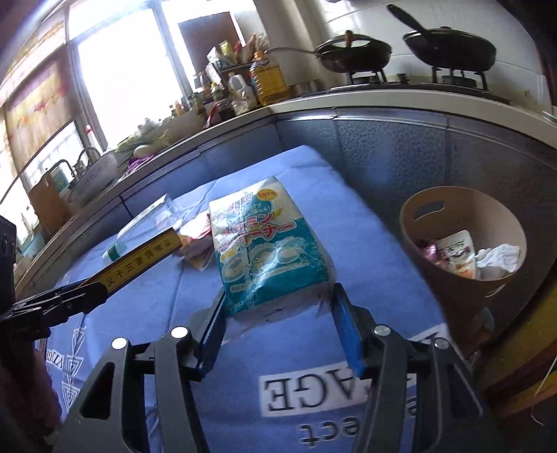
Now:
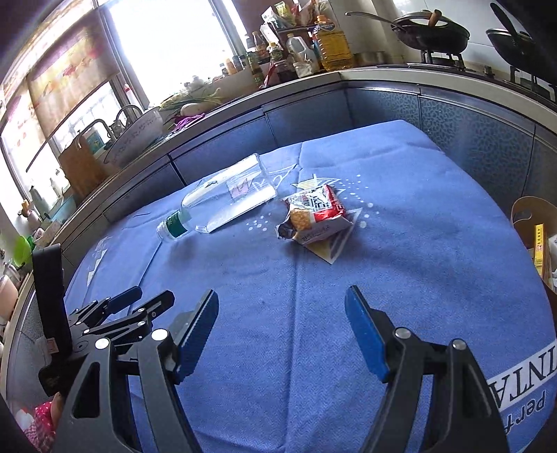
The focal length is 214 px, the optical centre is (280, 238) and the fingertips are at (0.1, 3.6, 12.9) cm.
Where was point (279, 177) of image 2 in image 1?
[187, 211]
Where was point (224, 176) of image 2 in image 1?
[142, 214]
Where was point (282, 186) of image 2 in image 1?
[187, 218]
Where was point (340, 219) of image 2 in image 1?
[205, 237]
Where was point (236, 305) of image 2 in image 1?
[142, 306]
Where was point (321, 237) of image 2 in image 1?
[196, 253]
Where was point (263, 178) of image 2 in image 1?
[177, 213]
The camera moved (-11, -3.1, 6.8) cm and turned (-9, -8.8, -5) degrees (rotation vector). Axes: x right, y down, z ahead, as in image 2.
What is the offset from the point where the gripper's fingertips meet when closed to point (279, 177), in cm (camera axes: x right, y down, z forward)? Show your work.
Same point in image 1: (187, 211)
Lens distortion: too large to triangulate
Estimated depth ~ 33.4 cm
Right of the camera ~ -0.1 cm
Down from the camera ~ -9.7 cm
From the fingertips = (right, down, depth) - fingertips = (-0.1, -9.7, 33.4) - (0.1, 3.6, 12.9) = (-0.2, -13.3, 20.5) cm
Between the fingers? no
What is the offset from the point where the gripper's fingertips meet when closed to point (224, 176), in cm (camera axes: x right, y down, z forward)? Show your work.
Same point in image 1: (142, 214)
Lens distortion: too large to triangulate
Estimated depth ~ 27.9 cm
Right of the camera ~ -7.7 cm
Down from the camera ~ -8.5 cm
From the fingertips = (right, down, depth) - fingertips = (-7.7, -8.5, 27.9) - (0.1, 3.6, 12.9) = (-7.8, -12.1, 15.0) cm
Between the fingers? no
